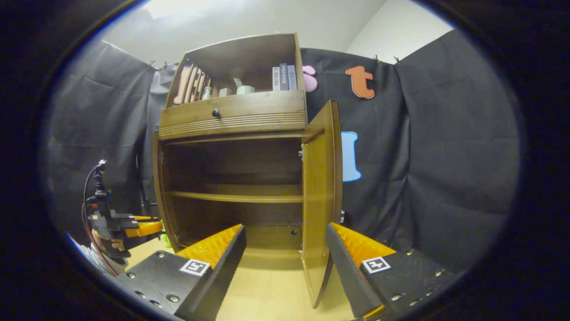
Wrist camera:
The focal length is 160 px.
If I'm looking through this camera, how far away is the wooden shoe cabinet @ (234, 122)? 472mm
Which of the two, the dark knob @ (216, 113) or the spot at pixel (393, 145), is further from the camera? the spot at pixel (393, 145)
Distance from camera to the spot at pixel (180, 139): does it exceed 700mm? no
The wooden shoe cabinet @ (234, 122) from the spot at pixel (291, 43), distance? 584mm
